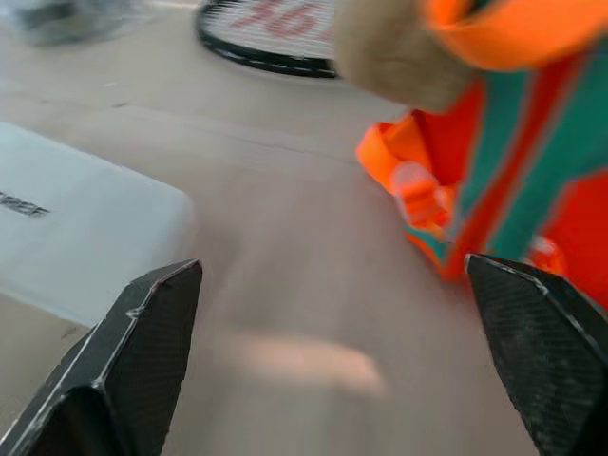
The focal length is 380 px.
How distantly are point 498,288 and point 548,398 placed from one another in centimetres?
2.5

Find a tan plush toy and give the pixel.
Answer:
(399, 47)

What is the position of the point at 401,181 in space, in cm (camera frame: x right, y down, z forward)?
(5.9, -2.6, 21.5)

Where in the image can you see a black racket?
(267,28)

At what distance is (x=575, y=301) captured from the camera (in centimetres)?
6.8

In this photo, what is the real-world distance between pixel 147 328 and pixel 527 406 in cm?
7.6

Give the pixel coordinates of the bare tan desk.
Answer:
(284,286)

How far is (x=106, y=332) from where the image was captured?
0.207ft

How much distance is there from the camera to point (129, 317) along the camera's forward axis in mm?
66

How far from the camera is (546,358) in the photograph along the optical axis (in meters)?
0.069

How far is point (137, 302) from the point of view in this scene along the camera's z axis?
0.069 meters

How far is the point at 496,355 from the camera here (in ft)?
0.285

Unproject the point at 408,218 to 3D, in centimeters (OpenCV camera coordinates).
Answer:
(6.0, -0.5, 20.4)

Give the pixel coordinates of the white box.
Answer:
(76, 228)

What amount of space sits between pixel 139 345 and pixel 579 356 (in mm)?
74

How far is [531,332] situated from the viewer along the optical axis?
0.241ft

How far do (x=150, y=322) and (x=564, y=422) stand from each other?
0.248 feet

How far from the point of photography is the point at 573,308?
0.066m
